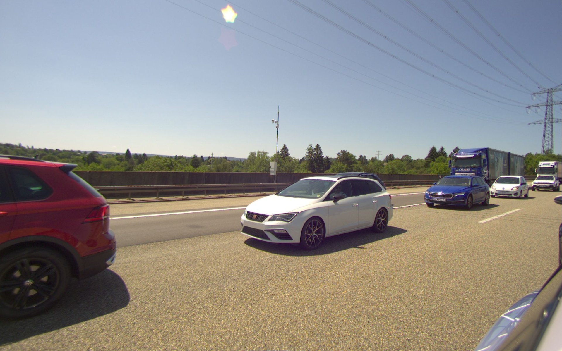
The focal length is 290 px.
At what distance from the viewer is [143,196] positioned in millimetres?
14873

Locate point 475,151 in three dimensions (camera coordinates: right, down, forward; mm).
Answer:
(17656, -1733, 25900)

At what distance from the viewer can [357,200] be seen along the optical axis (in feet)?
22.0

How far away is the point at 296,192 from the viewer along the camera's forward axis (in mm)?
7504

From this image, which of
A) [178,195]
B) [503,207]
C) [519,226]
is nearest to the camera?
[519,226]

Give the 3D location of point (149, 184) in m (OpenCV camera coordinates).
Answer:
(-6.83, 0.61, 15.53)

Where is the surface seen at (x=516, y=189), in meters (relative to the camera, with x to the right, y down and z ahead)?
(15.21, 1.05, 18.49)

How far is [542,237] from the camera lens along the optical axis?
22.6 ft

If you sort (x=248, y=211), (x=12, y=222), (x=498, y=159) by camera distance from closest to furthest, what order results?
1. (x=12, y=222)
2. (x=248, y=211)
3. (x=498, y=159)

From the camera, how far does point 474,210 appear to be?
39.4 feet

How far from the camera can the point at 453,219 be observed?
9.55 metres

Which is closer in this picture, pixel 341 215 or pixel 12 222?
pixel 12 222

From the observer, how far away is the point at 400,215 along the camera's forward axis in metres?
10.2

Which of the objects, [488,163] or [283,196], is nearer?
[283,196]

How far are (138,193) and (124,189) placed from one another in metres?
1.57

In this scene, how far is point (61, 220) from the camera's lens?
10.3ft

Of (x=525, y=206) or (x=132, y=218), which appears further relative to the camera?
(x=525, y=206)

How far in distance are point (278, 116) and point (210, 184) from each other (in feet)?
23.9

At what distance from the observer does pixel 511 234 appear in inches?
285

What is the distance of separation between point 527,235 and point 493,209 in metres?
5.88

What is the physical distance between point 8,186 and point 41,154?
687 millimetres

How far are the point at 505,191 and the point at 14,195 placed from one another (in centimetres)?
2370

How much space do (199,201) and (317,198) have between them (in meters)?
9.66
